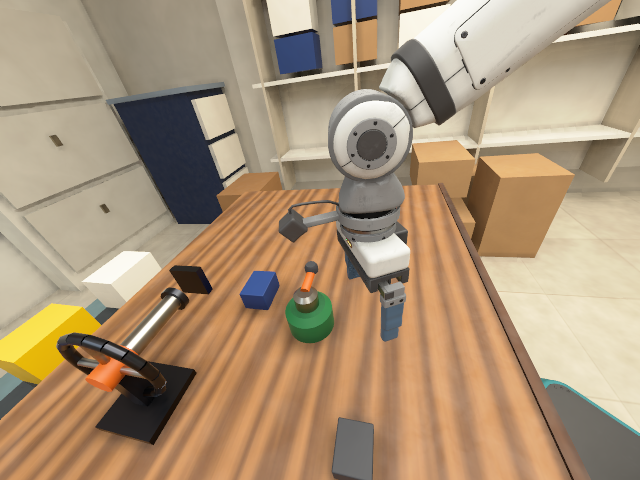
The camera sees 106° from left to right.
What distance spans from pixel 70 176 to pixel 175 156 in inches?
31.77

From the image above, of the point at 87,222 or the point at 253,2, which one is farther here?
the point at 87,222

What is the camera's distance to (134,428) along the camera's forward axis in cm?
38.1

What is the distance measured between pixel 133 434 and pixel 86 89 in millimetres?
2917

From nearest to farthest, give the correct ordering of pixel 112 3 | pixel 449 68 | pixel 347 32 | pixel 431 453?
1. pixel 449 68
2. pixel 431 453
3. pixel 347 32
4. pixel 112 3

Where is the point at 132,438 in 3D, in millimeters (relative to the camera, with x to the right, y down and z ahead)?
(-293, 310, 376)

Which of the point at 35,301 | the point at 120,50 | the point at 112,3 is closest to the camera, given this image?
the point at 35,301

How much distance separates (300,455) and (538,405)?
0.350m

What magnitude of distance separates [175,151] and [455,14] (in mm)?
2775

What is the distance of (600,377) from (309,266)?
1529 millimetres

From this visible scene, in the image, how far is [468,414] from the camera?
352mm

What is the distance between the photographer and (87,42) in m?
2.352

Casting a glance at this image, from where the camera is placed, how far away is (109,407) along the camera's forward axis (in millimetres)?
426

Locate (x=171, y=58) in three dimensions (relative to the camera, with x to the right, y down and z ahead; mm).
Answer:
(-1497, -1830, 2423)

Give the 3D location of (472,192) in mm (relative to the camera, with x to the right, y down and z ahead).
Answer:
(1222, -381, 1926)

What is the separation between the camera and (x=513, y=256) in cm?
176.0

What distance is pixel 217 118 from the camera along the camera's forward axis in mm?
2361

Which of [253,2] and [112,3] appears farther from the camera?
[112,3]

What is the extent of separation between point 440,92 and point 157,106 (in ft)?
8.928

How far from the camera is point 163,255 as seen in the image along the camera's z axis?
2.407m

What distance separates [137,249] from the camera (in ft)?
8.438

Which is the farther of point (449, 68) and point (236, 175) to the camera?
point (236, 175)

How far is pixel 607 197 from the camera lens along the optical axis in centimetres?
223.2
